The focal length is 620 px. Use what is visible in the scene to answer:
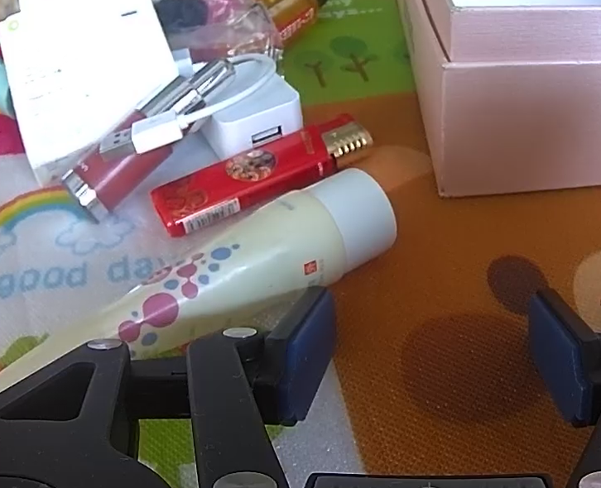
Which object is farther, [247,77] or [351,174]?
[247,77]

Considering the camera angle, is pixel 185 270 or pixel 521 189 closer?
pixel 185 270

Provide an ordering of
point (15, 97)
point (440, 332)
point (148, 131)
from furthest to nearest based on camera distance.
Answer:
1. point (15, 97)
2. point (148, 131)
3. point (440, 332)

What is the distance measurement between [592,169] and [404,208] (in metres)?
0.066

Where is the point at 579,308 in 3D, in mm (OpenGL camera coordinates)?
(78, -20, -162)

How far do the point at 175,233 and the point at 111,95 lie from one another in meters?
0.064

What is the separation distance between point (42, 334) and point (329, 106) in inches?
5.87

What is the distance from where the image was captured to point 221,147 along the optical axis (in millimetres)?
225

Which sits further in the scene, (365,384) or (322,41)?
(322,41)

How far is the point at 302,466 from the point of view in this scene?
14.1cm

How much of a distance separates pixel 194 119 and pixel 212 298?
0.078 m

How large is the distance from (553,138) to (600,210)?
0.031 meters

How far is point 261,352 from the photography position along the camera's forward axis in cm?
10.2

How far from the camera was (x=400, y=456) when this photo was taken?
0.454 ft

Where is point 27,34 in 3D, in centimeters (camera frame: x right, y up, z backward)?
(-11.4, 7.9, -22.4)

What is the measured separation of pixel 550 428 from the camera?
13.7 cm

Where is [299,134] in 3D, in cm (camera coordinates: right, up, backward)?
(-0.1, 4.0, -22.4)

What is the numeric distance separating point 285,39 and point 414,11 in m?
0.085

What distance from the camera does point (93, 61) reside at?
0.748ft

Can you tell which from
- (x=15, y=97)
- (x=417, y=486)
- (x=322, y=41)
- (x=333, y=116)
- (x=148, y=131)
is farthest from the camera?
(x=322, y=41)

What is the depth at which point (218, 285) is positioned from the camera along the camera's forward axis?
0.148 meters

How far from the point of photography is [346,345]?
166mm

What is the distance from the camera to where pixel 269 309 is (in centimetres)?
15.7
